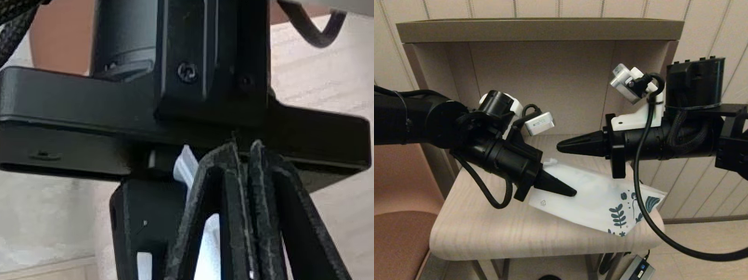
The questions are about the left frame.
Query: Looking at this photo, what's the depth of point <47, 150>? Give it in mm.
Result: Close to 152 mm.
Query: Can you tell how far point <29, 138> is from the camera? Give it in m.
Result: 0.15 m or so.
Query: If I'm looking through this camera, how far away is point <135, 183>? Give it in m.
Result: Depth: 0.15 m.
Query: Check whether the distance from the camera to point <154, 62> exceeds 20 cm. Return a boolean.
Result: False
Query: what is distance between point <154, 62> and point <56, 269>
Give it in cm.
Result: ~111 cm
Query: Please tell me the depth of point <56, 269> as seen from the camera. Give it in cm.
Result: It's about 120 cm away.
